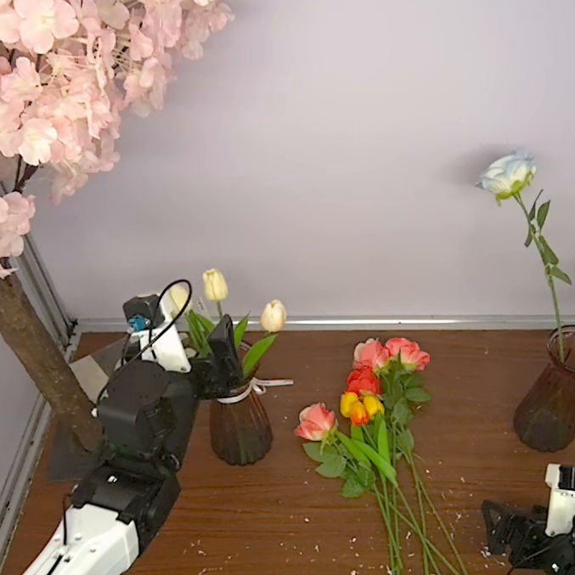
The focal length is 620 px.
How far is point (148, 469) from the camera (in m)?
0.59
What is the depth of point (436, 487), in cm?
99.8
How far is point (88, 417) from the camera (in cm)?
99.6
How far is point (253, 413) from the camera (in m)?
0.96
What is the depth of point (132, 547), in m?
0.56
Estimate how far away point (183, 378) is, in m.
0.67
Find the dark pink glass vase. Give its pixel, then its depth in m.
(546, 419), 1.007 m
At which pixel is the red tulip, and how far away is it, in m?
(364, 380), 1.078 m
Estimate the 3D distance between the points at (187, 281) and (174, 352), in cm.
11.7
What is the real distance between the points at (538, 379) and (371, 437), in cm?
28.4
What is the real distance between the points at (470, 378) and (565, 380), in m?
0.26
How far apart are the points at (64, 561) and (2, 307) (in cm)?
42.0
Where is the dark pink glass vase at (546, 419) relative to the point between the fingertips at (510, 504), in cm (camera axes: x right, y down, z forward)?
10.1, -11.3, 13.5
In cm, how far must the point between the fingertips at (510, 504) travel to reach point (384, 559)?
20.1
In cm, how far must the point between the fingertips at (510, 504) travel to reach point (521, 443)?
20.1
